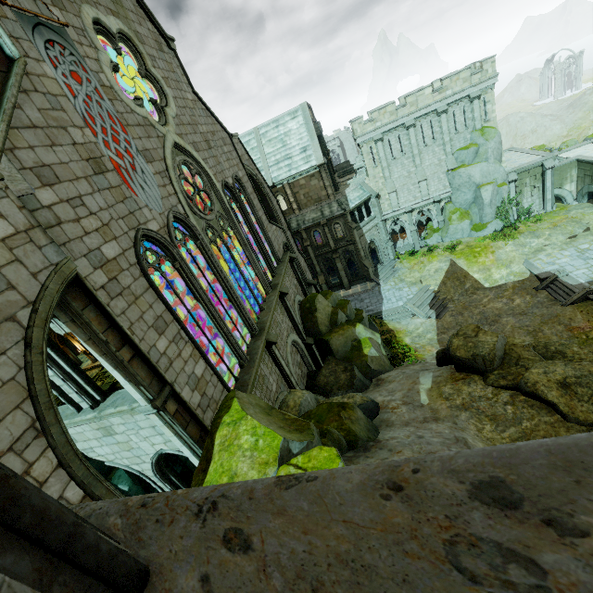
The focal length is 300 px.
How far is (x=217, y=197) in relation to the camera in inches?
631

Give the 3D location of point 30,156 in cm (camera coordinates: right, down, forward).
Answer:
(-619, -326, 689)

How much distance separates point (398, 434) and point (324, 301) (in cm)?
1347

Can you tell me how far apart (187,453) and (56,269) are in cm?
645

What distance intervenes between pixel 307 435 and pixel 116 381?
25.4 metres

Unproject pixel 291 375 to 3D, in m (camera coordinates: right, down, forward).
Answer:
(-0.28, 4.43, 16.56)

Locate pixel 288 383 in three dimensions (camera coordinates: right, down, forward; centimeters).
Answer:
(-43, 477, 1633)

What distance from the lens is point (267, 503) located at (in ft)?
2.68

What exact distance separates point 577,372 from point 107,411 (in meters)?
17.2

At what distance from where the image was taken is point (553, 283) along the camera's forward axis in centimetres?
2514

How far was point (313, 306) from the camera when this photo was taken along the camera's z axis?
23.0 m

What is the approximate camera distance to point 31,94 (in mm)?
7367

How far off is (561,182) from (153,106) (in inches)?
1595

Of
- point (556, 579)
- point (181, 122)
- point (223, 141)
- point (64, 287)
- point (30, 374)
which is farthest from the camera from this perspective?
point (223, 141)

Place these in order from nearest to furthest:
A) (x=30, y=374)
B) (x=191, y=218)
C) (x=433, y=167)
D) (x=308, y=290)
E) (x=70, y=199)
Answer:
(x=30, y=374)
(x=70, y=199)
(x=191, y=218)
(x=308, y=290)
(x=433, y=167)

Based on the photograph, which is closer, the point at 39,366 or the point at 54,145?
the point at 39,366

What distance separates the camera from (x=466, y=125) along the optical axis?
3094 centimetres

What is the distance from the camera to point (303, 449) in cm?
780

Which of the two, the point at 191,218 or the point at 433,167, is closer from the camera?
the point at 191,218

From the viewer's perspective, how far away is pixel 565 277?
81.1ft

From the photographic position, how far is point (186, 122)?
14953 millimetres

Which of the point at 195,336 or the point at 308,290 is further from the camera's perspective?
the point at 308,290

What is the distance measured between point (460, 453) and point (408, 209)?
37.7 metres
